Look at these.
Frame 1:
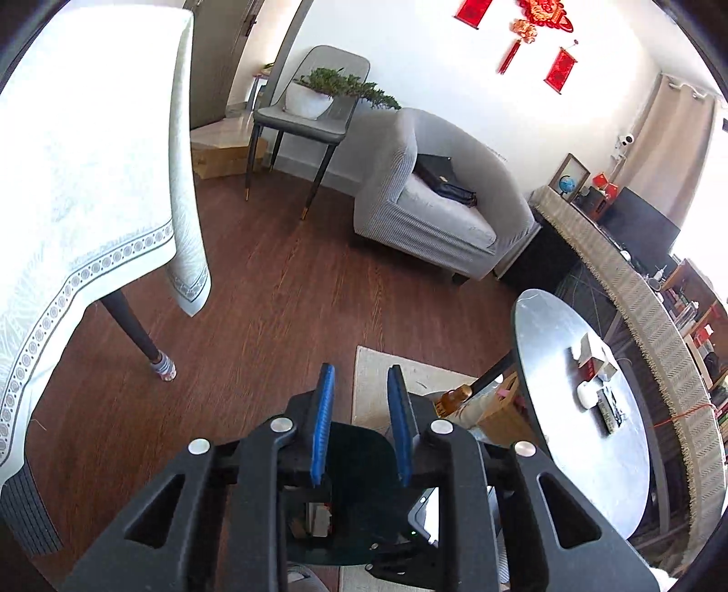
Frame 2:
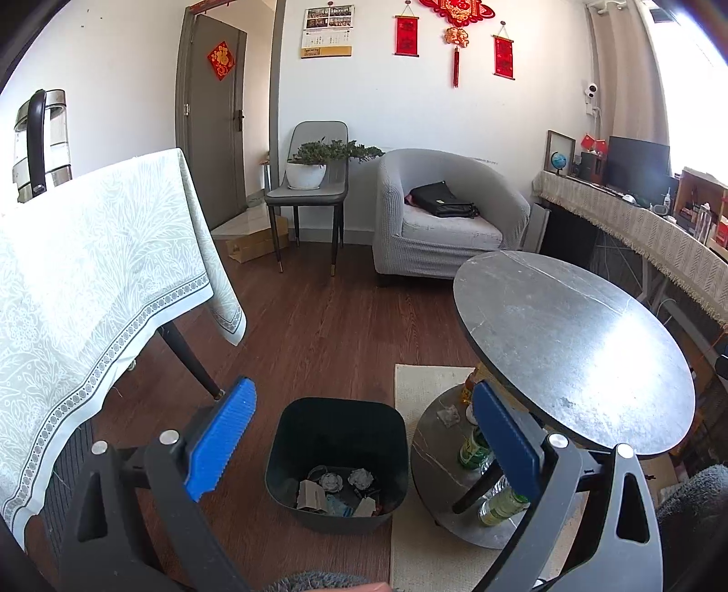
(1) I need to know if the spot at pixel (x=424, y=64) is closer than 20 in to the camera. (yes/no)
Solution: No.
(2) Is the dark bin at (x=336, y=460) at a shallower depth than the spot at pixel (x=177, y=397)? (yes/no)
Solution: Yes.
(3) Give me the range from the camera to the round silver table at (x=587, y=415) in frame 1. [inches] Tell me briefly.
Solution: About 10.2 in from the camera.
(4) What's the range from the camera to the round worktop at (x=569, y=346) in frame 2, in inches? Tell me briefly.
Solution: Approximately 10.5 in.
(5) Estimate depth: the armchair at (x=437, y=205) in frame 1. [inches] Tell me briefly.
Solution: Roughly 40.0 in from the viewpoint.
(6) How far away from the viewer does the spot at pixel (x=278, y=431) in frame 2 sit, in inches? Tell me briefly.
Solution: Approximately 16.6 in.
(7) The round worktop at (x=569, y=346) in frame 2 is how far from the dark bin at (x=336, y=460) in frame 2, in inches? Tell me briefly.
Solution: About 22.4 in apart.
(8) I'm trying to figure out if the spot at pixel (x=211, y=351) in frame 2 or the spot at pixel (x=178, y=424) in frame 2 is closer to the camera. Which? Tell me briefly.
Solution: the spot at pixel (x=178, y=424) in frame 2
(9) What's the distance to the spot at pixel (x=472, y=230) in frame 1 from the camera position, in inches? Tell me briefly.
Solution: Roughly 42.0 in.
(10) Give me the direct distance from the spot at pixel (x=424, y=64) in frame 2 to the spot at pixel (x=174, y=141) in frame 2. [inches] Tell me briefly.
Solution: Just about 71.2 in.
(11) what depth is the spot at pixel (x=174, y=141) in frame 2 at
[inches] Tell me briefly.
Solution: Somewhere near 58.1 in.
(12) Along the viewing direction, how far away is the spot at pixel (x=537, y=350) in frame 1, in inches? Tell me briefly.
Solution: Somewhere near 11.8 in.
